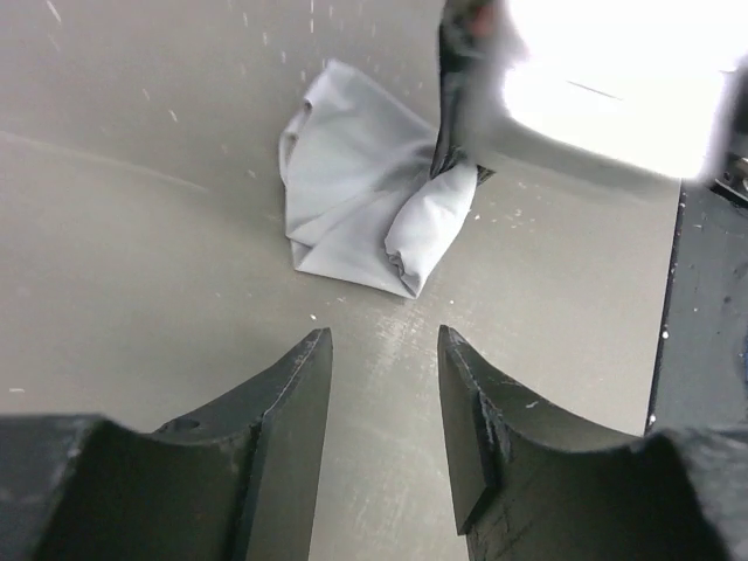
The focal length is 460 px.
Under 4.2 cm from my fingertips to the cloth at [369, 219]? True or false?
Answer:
False
